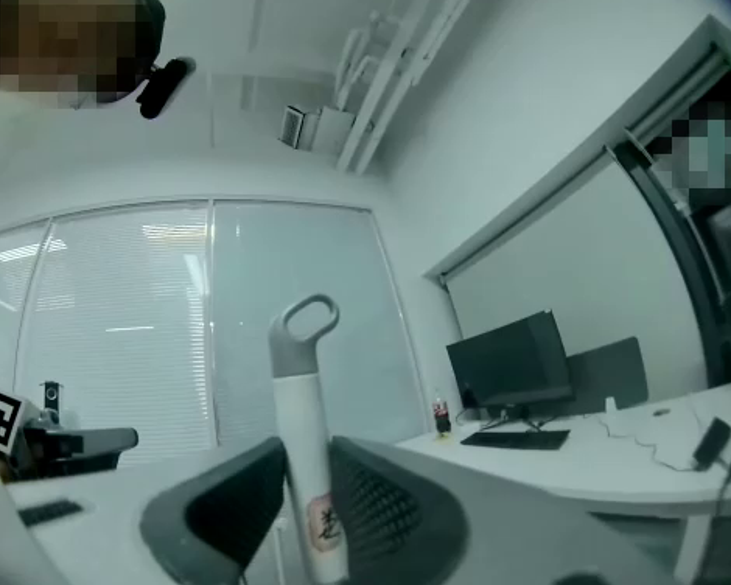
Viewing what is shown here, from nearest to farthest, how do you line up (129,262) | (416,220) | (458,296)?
(129,262), (458,296), (416,220)

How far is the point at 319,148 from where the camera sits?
1.853 meters

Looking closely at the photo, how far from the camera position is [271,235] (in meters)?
1.340

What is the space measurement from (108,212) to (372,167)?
2074 millimetres

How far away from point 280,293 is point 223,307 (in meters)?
0.313

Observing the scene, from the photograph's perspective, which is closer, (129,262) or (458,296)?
(129,262)

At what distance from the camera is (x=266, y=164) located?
1581mm

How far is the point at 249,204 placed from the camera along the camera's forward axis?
4.500 ft

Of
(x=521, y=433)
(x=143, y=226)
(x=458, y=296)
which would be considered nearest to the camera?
(x=521, y=433)

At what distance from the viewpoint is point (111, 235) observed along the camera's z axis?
880mm

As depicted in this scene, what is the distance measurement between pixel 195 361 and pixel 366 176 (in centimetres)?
188.3

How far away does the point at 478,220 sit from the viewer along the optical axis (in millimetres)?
1308

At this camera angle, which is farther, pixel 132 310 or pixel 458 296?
pixel 458 296

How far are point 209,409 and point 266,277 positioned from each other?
739mm

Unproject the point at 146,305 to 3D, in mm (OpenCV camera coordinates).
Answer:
(-1062, 30, 854)

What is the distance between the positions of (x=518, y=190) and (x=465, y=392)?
1.055 m

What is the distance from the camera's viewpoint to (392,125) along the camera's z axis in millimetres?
1927

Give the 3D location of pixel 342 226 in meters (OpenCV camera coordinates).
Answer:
(-0.147, -0.459, 1.622)

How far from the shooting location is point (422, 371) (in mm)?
1375

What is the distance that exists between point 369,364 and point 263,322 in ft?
2.029

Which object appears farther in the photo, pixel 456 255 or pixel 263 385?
pixel 456 255

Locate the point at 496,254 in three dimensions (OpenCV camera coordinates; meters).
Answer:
(0.777, -0.235, 1.363)

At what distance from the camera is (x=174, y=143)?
52.58 inches
